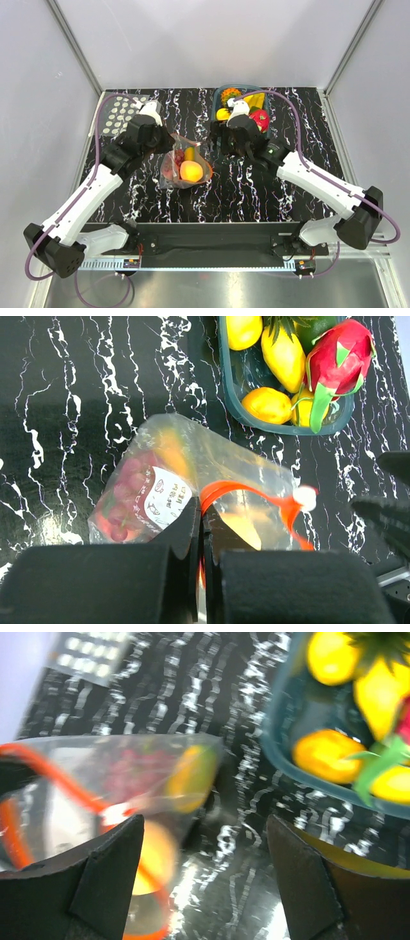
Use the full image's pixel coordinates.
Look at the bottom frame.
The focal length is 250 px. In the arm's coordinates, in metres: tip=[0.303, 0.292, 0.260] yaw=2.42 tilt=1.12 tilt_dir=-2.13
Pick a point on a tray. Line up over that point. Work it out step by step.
Tray: pixel (281, 761)
Where the gripper would land: (257, 835)
Offset right in the image ≈ 0.045 m
Offset up in the image ≈ 0.087 m
Image right, in the arm's axes = (cos(yaw), sin(yaw)) = (cos(2.42), sin(2.42)) = (-0.751, 0.661)
Image up, in the arm's axes = (-sin(yaw), cos(yaw)) = (-0.661, -0.751)
Move = offset right × image right + offset up × image up = 0.045 × (-0.751, 0.661) + 0.087 × (-0.661, -0.751) = (-0.091, -0.036) m
Goal = tip + move = (0.303, 0.292) + (-0.091, -0.036) = (0.212, 0.256) m
Distance to move = √((-0.091)² + (-0.036)²) = 0.098 m
Lined up before moving (within 0.02 m)? 0.098 ≥ 0.02, so no
